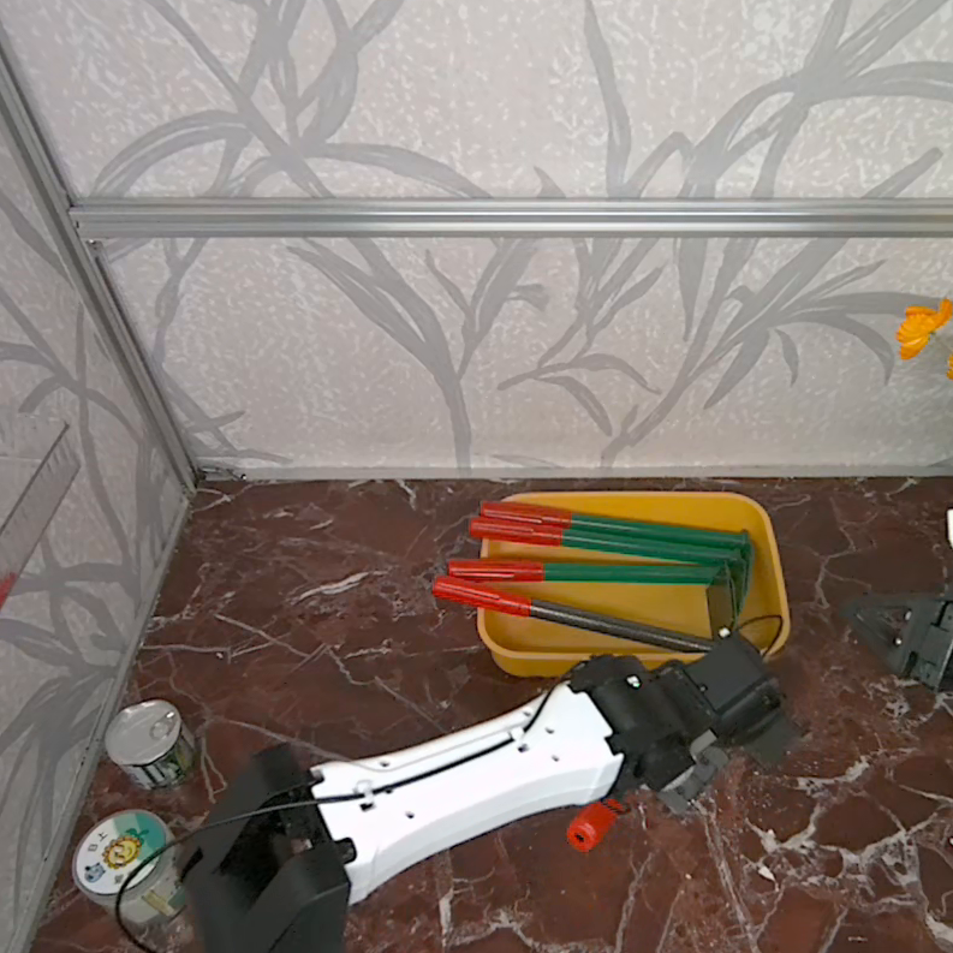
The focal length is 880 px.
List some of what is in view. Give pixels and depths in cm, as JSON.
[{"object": "upright metal tin can", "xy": [148, 738], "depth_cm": 91.5}]
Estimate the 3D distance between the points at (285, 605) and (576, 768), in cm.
67.5
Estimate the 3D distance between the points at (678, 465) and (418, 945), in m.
0.72
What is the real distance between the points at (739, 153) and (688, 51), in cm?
12.0
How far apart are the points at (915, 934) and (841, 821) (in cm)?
12.2
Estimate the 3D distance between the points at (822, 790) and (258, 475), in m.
0.86
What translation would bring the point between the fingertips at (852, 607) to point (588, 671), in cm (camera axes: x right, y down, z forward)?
-22.3, 3.1, -16.1
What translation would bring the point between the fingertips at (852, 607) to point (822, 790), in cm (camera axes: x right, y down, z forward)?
3.4, 20.8, 20.8
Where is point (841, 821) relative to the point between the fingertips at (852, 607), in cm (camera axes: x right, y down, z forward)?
4.7, 23.4, 18.5
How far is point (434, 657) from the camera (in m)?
1.05
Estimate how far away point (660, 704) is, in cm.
56.9
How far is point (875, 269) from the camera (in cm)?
104.4
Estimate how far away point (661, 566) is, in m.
1.11
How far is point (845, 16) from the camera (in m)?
0.84
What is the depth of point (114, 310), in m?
1.03
